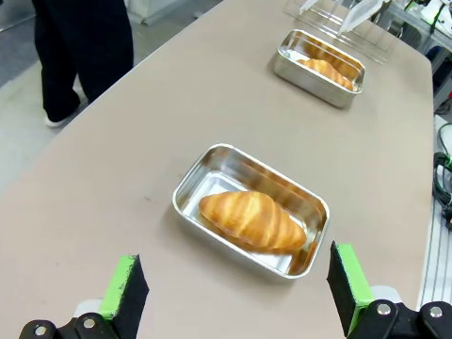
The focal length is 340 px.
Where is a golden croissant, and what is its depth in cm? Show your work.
Location: (249, 217)
Opposite edges: (216, 195), (297, 249)
Size in the image = sqrt((297 - 216)**2 + (249 - 195)**2) = 97 px
Actual size ~ 12.8 cm
Depth = focal length * actual size / size in the image = 340 * 12.8 / 97 = 44.9 cm
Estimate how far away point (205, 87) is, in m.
0.604
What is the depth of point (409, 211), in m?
0.548
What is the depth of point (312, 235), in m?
0.443
